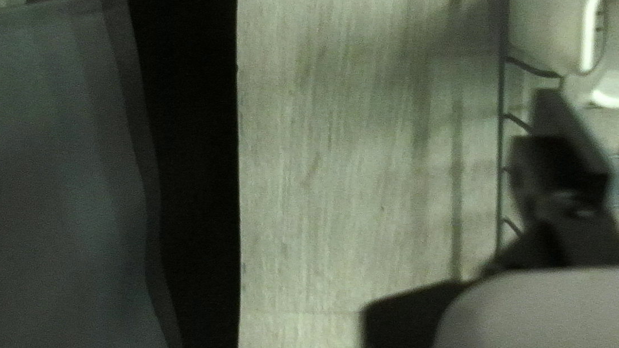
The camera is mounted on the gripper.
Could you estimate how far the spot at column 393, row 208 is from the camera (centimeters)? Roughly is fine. Roughly 32 centimeters from the viewpoint.
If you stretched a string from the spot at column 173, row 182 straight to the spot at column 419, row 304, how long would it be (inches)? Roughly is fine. About 10 inches, straight-line.
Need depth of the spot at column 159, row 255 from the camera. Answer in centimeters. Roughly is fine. 36 centimeters.
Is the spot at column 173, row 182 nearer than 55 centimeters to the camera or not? Yep
